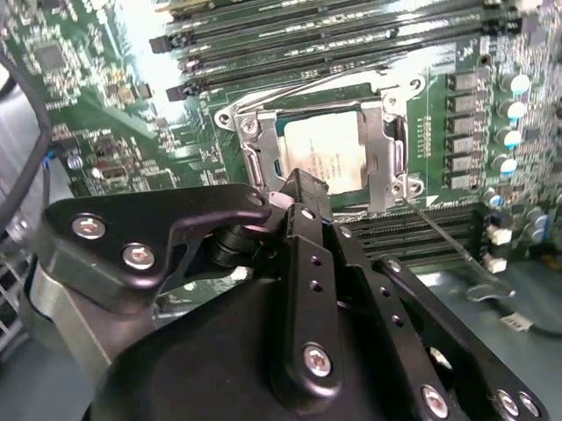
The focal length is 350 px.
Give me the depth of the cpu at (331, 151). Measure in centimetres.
17.6 cm.
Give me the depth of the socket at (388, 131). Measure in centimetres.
17.6 cm.
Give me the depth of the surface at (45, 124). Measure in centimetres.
16.7 cm.
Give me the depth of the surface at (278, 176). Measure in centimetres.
18.5 cm.
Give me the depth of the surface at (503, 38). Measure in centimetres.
15.6 cm.
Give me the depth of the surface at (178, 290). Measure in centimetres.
23.6 cm.
